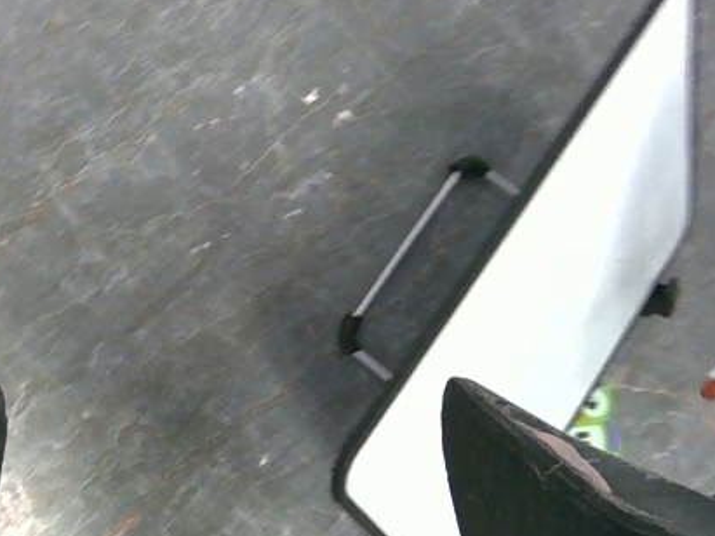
Which lies at the greater depth: pixel (554, 124) or pixel (206, 416)? Tell me briefly. -> Pixel (554, 124) is farther.
which one is more distant pixel (604, 458) or pixel (117, 272)
Tell me briefly. -> Pixel (117, 272) is the more distant one.
Please tell me the depth of pixel (227, 359) as seen from the camera. Roughly is fine. Tell me briefly. -> Estimated at 44 cm.
How far off is pixel (164, 411) from whoever took this picture? Roughly is fine. Tell me briefly. -> Roughly 42 cm.
Please estimate how far pixel (206, 416) lies from pixel (242, 91). Roughly is fine. Tell me briefly. -> 20 cm or so.
is pixel (242, 91) further away than 30 cm from cam
True or false? -> True.
